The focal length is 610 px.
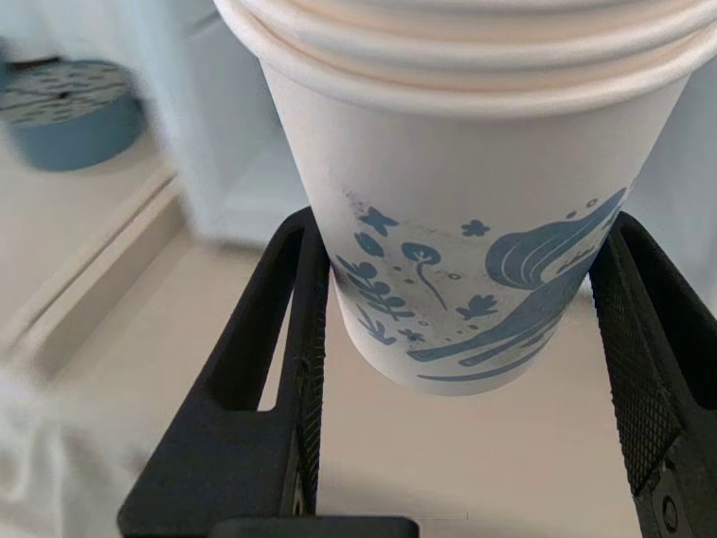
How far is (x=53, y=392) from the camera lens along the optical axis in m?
0.407

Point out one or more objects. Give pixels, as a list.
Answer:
- cup (482, 197)

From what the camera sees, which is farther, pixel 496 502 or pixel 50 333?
pixel 50 333

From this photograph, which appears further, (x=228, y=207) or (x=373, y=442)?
(x=228, y=207)

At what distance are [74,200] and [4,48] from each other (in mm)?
273

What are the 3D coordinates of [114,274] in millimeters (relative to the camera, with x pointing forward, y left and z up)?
(449, 173, -3)

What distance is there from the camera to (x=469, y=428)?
1.169 ft

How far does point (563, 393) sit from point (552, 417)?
17 millimetres

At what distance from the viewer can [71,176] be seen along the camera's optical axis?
57.2 cm

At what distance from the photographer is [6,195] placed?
56.2 centimetres

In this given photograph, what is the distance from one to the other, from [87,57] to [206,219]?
296 millimetres

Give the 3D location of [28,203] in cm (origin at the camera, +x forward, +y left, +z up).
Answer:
(54.9, 28.3, 5.7)

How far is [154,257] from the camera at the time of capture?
0.481 m

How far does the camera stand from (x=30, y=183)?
1.872 ft

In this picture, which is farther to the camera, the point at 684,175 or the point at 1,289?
the point at 1,289

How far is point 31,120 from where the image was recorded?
1.823 ft

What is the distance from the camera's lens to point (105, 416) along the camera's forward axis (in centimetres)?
39.1

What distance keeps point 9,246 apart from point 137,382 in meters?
0.195
